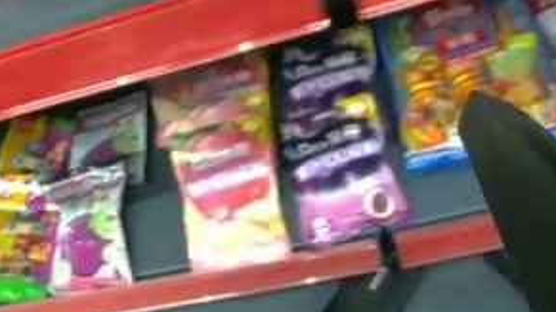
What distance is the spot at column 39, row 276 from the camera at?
710 millimeters
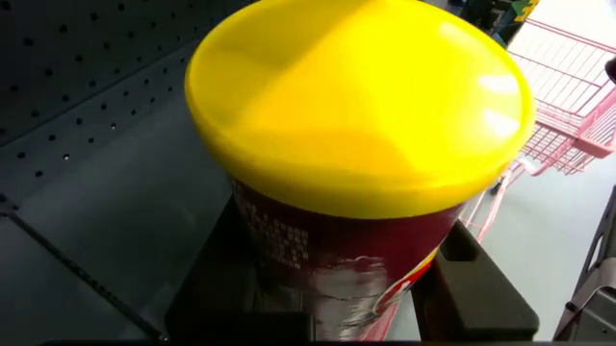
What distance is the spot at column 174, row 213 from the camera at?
279 millimeters
